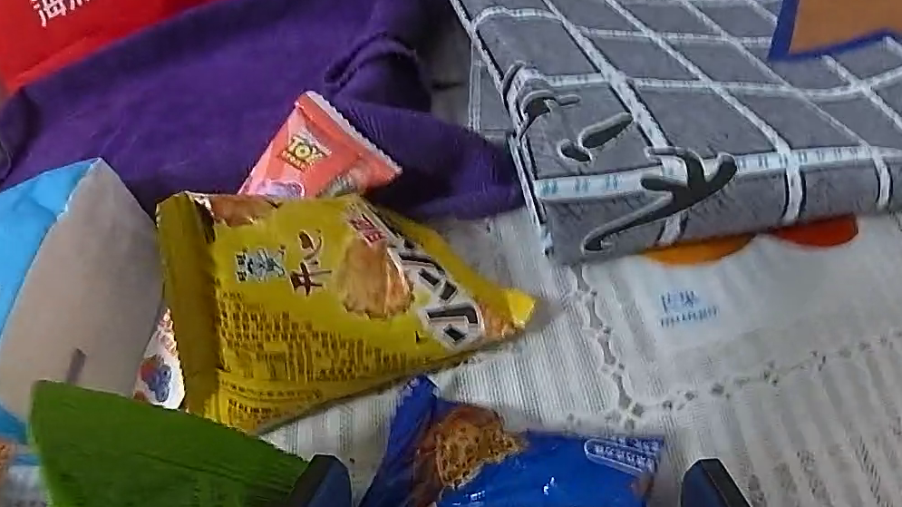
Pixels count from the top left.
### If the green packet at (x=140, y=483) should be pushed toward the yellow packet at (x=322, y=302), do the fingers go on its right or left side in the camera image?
left

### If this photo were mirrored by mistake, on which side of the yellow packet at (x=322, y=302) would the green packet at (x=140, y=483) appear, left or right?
right

